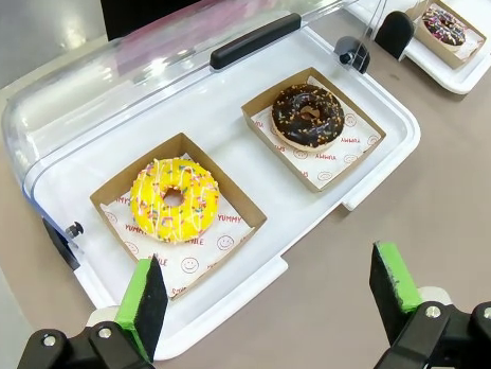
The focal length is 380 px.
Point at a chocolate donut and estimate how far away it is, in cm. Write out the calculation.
Pixel: (307, 115)
Edges: (272, 117), (343, 117)
Size in pixels = 343 - 272 = 71 px
True size ≈ 9.2 cm
Distance = focal length · true size / size in pixels = 380 · 9.2 / 71 = 49.2 cm
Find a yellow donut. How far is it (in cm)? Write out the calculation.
Pixel: (174, 225)
Edges: (130, 200), (218, 200)
Size in pixels = 218 - 130 = 88 px
True size ≈ 9.3 cm
Distance = focal length · true size / size in pixels = 380 · 9.3 / 88 = 40.2 cm
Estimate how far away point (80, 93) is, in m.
0.276
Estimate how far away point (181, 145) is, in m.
0.441
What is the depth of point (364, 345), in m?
0.365
